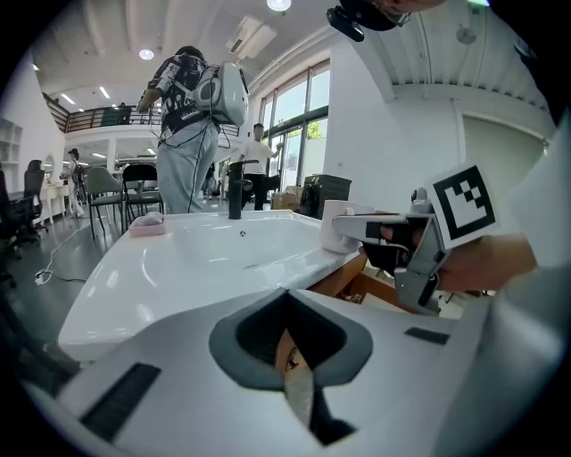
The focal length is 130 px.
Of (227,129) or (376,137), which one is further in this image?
(227,129)

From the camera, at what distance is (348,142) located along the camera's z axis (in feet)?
6.76

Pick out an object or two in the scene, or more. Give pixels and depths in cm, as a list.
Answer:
- person (192, 115): 48.3 cm
- mug (329, 233): 22.0 cm

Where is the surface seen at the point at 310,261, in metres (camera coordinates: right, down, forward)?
(0.040, 0.054, 0.198)

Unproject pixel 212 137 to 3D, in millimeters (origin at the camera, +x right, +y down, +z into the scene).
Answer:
(-427, -532, 658)

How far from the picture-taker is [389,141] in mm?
1550

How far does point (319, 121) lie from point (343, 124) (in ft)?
3.33

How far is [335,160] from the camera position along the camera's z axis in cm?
232.6

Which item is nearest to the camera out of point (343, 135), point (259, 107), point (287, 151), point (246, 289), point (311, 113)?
point (246, 289)

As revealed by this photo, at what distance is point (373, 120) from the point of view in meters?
1.64

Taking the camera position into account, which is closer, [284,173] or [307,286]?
[307,286]

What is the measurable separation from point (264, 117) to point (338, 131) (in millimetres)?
3741

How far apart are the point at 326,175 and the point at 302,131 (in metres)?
2.36

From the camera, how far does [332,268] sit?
8.20 inches

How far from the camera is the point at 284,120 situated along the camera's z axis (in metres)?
3.54

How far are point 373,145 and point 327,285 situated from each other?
8.170 feet

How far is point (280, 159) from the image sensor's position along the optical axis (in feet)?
12.57

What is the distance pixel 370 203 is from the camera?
6.425 feet
